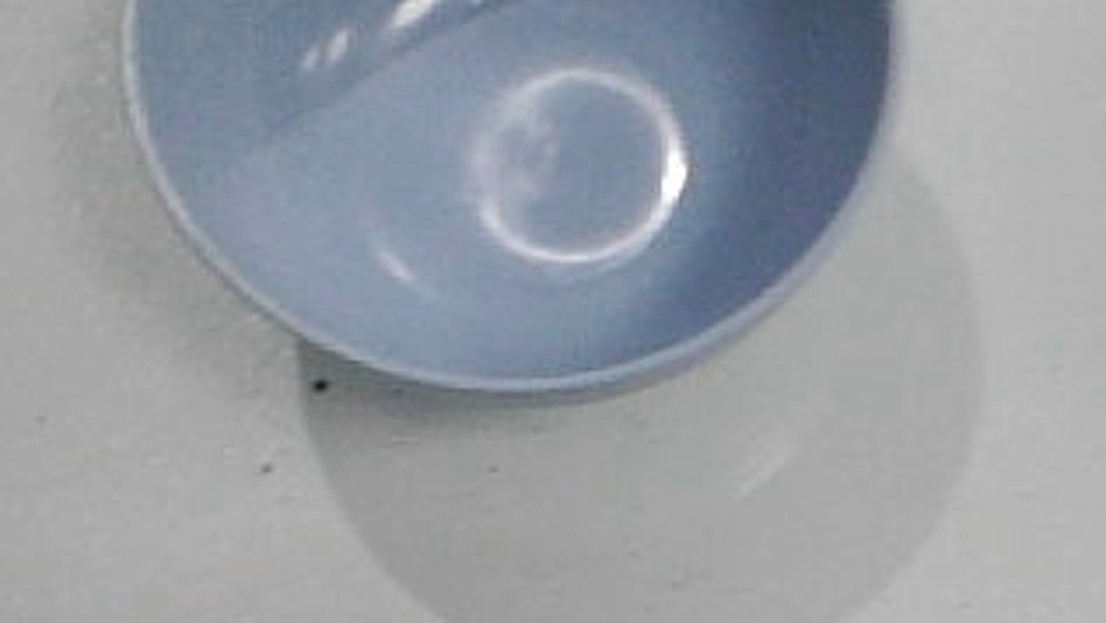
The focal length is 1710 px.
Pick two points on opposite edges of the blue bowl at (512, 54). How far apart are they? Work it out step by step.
True span: about 13.0 cm
Edge pixels: (131, 82), (887, 82)
Span in the image = 887 - 131 = 756 px
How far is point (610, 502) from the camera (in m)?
0.334
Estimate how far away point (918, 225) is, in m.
0.349
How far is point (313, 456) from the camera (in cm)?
33.6
